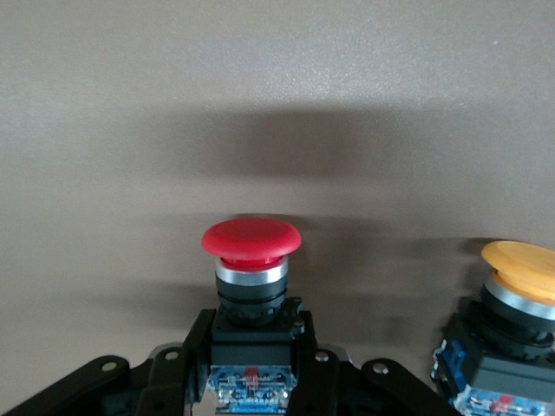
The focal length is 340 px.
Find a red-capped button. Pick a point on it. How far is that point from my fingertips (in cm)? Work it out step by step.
Where the fingertips would meet: pixel (257, 331), depth ~ 16.4 cm
Red-capped button: pixel (245, 242), depth ~ 12.7 cm
Ahead = object depth - fingertip depth = 12.7 - 16.4 = -3.7 cm
Right of the fingertips ~ -0.2 cm
Down from the fingertips ~ -4.7 cm
Total distance = sqrt(ahead**2 + right**2 + down**2) = sqrt((-3.7)**2 + (-0.2)**2 + (-4.7)**2) = 6.0 cm
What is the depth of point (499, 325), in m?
0.134
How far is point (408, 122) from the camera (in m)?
0.140
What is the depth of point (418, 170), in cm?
14.4
